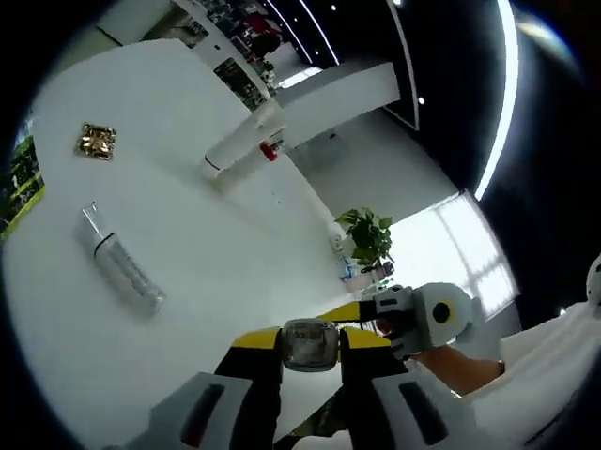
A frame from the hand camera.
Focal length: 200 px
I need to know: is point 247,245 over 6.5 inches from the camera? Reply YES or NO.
YES
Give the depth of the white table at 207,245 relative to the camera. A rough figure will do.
10 inches
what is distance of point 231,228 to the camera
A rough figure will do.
13 inches
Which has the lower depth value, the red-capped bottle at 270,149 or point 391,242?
the red-capped bottle at 270,149
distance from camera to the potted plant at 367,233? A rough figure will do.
42 inches
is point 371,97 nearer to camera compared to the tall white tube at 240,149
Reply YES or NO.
NO
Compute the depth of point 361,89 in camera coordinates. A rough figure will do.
84 inches
